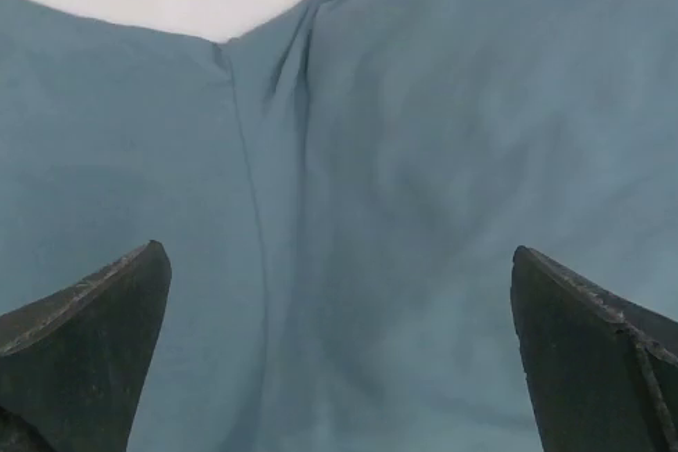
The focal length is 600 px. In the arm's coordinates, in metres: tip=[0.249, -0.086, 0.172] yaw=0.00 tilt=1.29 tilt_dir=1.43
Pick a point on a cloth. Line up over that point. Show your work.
Cloth: pixel (329, 150)
Going straight down, the gripper lands at: (190, 333)
Offset right in the picture ≈ 0.061 m
Offset up in the picture ≈ 0.099 m
Picture right, in the arm's axes = (cos(yaw), sin(yaw)) = (cos(0.00), sin(0.00)) = (1.000, 0.000)
Picture up, in the arm's axes = (-sin(yaw), cos(yaw)) = (0.000, 1.000)
Move = offset right * picture right + offset up * picture up = 0.061 * (1.000, 0.000) + 0.099 * (0.000, 1.000) = (0.061, 0.099) m
Target = tip + move = (0.249, -0.086) + (0.061, 0.099) = (0.310, 0.013) m
Distance to move = sqrt(0.061^2 + 0.099^2) = 0.116 m
Lined up before the move (within 0.02 m)? 0.116 >= 0.02, so no
